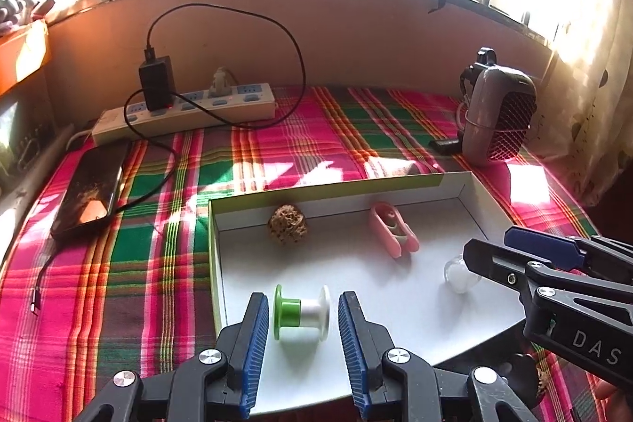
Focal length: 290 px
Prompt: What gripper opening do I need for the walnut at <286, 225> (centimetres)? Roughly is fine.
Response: Just about 3 centimetres.

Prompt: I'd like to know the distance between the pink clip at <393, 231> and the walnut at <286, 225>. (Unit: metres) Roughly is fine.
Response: I get 0.09 metres.

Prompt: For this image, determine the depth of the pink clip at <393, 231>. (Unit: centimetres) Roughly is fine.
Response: Looks like 22 centimetres.

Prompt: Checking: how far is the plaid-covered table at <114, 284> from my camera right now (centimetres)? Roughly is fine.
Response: Approximately 19 centimetres.

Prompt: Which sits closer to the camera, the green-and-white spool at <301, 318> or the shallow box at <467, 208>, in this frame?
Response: Pretty sure it's the green-and-white spool.

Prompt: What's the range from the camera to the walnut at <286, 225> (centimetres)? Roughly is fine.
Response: Around 20 centimetres.

